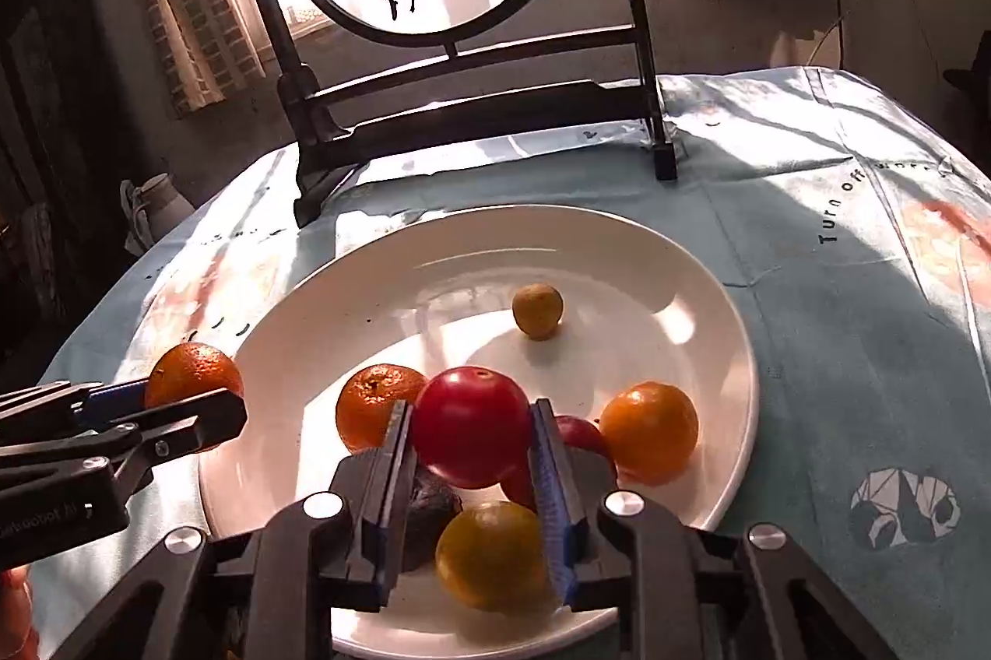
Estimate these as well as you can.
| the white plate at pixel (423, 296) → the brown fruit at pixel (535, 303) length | 8.3cm. |
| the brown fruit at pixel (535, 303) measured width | 2.5cm. |
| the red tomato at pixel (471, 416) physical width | 2.8cm. |
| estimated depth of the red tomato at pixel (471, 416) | 10.6cm. |
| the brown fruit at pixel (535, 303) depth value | 23.6cm. |
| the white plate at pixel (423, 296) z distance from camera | 29.1cm. |
